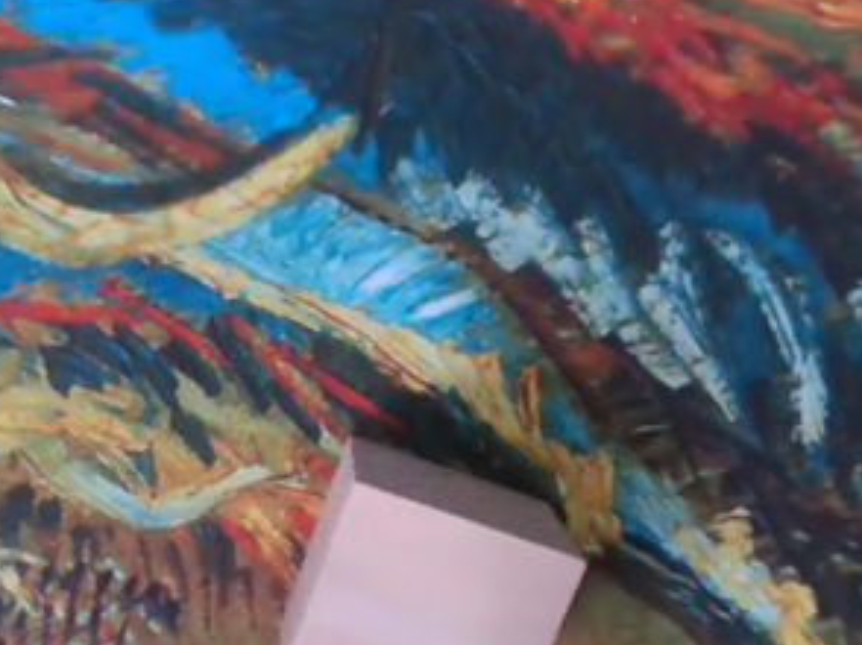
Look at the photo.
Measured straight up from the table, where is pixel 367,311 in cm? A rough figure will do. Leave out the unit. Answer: 0
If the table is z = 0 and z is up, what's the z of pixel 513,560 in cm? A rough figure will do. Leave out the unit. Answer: 6
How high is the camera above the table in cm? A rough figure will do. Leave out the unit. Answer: 36
